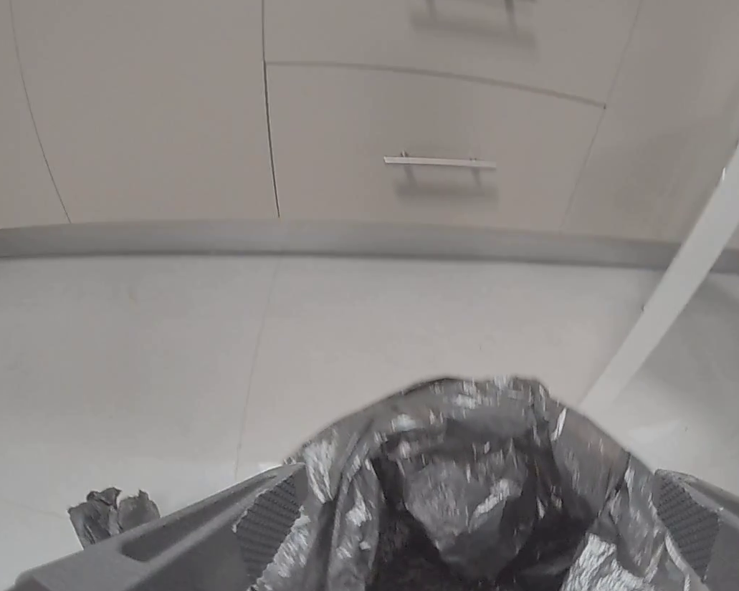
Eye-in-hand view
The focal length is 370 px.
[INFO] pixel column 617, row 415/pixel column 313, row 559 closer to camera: pixel column 313, row 559
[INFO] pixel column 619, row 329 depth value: 55.0 centimetres
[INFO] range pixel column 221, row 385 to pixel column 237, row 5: 45.8 centimetres
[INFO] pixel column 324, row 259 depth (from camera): 67.3 centimetres
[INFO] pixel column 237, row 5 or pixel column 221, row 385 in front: pixel column 237, row 5
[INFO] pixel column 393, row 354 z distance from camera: 52.7 centimetres
